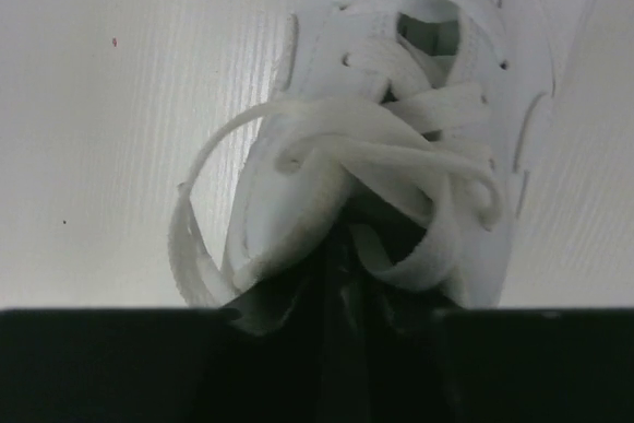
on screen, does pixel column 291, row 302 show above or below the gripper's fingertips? below
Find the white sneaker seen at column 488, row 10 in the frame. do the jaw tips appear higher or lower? lower
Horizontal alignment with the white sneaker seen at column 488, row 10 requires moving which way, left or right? right
